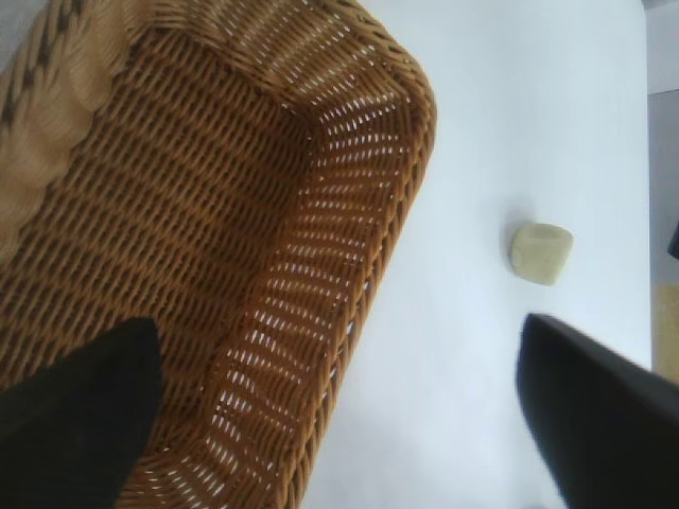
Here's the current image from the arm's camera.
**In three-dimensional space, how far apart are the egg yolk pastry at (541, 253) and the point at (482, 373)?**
124 millimetres

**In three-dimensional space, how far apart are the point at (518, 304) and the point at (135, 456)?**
474 millimetres

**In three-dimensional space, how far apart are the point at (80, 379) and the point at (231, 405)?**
235 millimetres

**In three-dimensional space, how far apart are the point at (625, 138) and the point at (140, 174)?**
590 millimetres

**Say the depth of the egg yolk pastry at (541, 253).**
512 millimetres

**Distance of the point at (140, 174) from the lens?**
301 millimetres

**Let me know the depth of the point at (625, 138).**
670 millimetres

